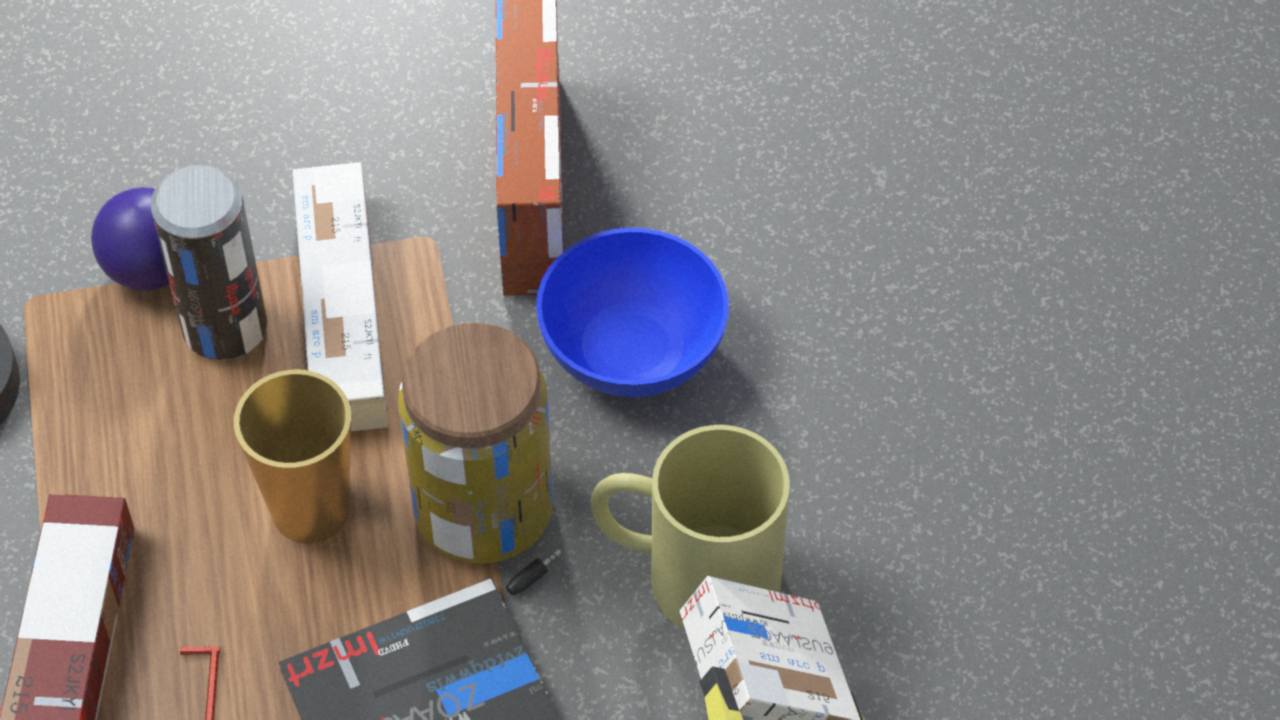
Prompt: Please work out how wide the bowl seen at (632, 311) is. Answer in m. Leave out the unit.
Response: 0.12

